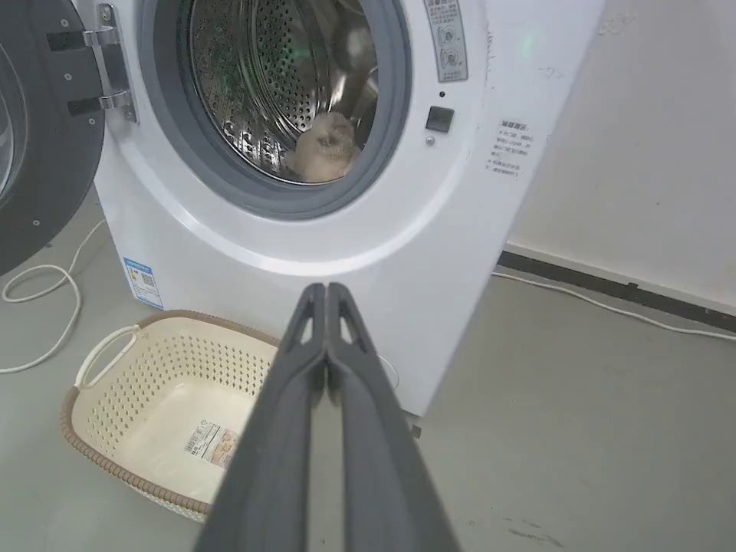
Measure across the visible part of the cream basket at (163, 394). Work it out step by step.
Real size ~ 25.1 cm
Edges: (125, 481), (199, 314)
Size in the image = sqrt((199 - 125)**2 + (481 - 314)**2) = 183 px
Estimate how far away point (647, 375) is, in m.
0.73
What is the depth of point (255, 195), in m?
0.52
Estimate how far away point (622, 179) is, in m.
0.77
